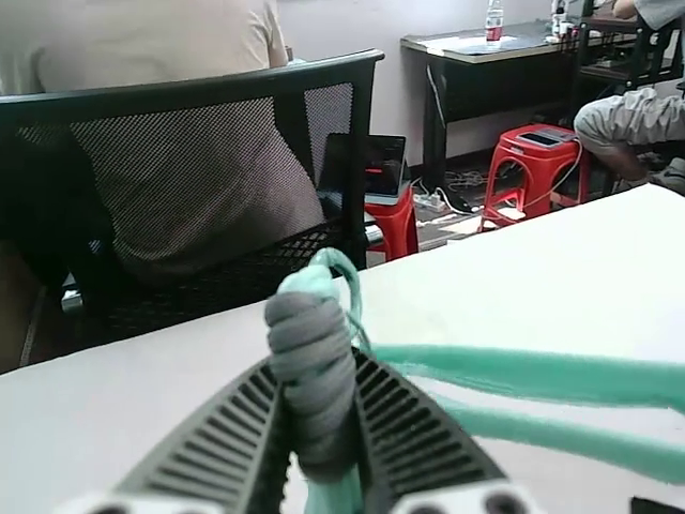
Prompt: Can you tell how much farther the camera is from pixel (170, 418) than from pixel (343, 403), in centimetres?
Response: Approximately 25.6 cm

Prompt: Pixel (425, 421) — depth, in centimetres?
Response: Approximately 9.5 cm

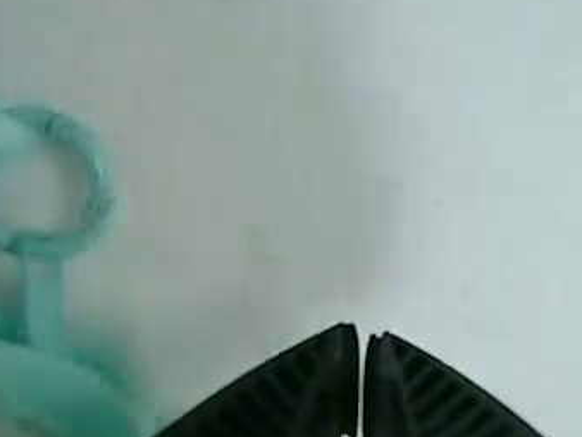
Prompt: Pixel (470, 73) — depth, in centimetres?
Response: Approximately 16.7 cm

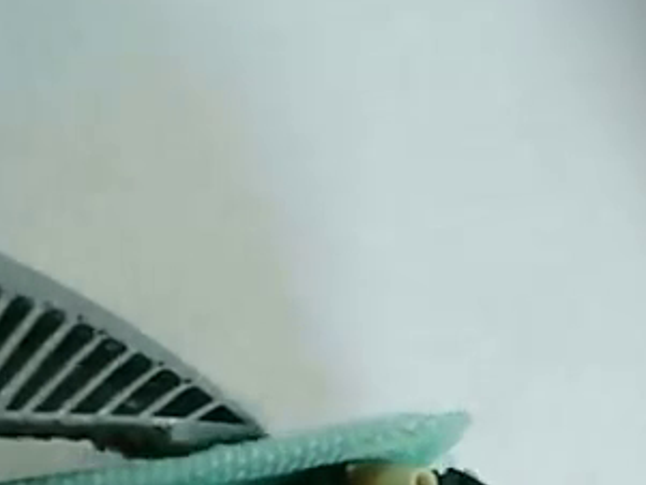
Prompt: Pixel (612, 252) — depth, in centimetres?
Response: Approximately 37.7 cm

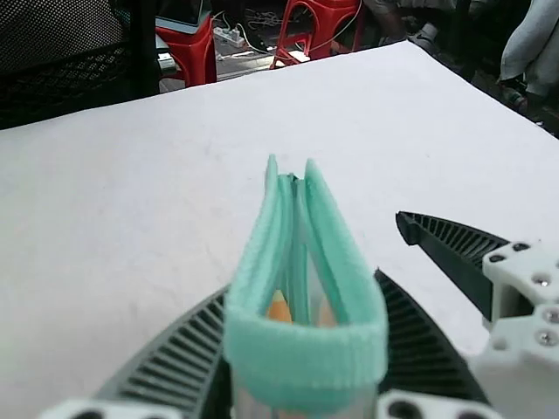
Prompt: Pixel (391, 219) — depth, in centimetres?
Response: Approximately 36.0 cm

